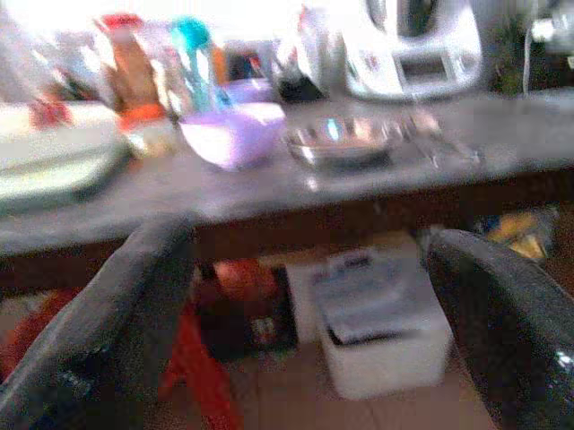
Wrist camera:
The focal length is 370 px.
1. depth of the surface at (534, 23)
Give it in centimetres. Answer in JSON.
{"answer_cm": 82}
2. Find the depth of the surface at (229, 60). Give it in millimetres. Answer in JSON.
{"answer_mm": 900}
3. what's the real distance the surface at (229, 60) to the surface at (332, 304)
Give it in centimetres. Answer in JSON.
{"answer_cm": 65}
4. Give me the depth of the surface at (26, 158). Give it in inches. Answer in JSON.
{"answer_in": 20}
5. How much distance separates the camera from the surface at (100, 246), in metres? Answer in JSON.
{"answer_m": 0.37}
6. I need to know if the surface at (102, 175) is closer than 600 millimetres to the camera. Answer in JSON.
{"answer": true}
